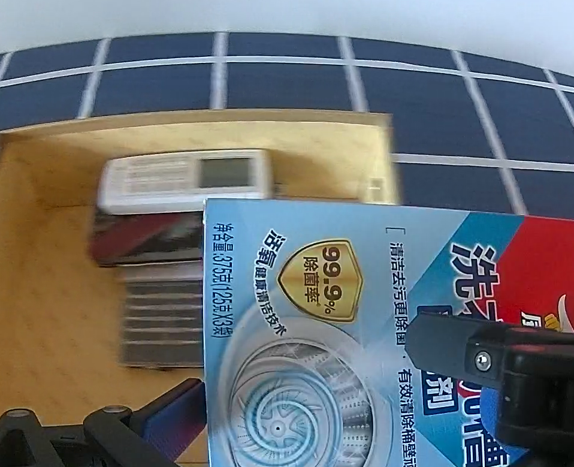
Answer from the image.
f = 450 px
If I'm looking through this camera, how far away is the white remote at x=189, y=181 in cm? 33.2
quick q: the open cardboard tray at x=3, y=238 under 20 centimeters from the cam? Nope
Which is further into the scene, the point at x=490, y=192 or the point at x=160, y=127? point at x=490, y=192
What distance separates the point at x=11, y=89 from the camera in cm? 47.5
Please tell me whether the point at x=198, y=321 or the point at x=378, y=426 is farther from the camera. point at x=198, y=321
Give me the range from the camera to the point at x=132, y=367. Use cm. 32.4
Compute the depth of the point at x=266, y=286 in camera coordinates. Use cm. 14.3
